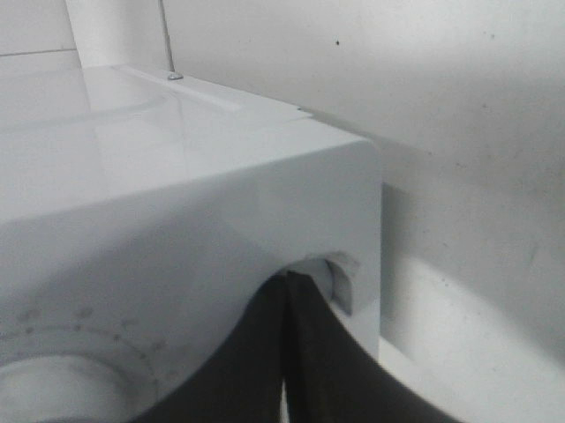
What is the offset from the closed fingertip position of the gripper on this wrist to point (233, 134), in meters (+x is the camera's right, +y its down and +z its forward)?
(-0.014, -0.048, 0.005)

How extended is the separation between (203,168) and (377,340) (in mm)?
77

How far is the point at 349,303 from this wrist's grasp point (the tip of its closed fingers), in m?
0.019

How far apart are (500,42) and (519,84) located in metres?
0.010

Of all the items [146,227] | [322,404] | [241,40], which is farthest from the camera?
[241,40]

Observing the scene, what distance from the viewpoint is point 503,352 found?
0.116 metres

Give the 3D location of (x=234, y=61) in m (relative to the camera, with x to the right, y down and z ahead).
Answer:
(-0.025, -0.069, 0.230)

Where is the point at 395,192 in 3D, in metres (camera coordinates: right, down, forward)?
(0.036, -0.001, 0.140)

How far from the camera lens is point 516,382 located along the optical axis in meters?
0.115

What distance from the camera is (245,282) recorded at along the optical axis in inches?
4.17

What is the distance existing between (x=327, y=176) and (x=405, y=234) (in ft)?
0.148

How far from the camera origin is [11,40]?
750 millimetres

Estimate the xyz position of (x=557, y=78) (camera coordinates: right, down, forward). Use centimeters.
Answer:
(5.4, -2.3, 8.8)

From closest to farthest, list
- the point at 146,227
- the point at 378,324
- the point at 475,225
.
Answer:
the point at 146,227 → the point at 475,225 → the point at 378,324

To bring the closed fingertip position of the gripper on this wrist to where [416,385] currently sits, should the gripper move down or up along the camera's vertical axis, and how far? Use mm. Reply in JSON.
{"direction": "down", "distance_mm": 35}

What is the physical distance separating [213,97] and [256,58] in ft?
0.115

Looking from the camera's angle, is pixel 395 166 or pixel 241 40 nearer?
pixel 395 166

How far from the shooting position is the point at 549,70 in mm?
89

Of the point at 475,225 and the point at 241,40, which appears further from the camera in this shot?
the point at 241,40

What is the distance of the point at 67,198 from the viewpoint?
0.086 m

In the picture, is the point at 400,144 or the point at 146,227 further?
the point at 400,144

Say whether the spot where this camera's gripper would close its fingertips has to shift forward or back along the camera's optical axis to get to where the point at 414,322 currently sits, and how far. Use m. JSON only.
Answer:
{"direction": "forward", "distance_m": 0.026}

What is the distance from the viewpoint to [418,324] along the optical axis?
145 millimetres

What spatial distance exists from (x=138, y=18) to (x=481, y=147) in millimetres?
356

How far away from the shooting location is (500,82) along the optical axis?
3.90 inches

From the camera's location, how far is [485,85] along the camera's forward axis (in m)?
0.102
